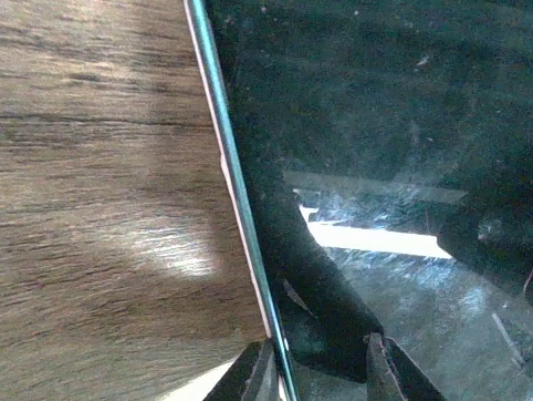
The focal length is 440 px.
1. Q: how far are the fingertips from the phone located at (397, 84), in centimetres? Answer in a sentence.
The distance from the fingertips to the phone is 6.2 cm.
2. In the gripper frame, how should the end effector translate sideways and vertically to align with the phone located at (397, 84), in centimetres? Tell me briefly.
Go 1.5 cm to the right and 5.7 cm up.
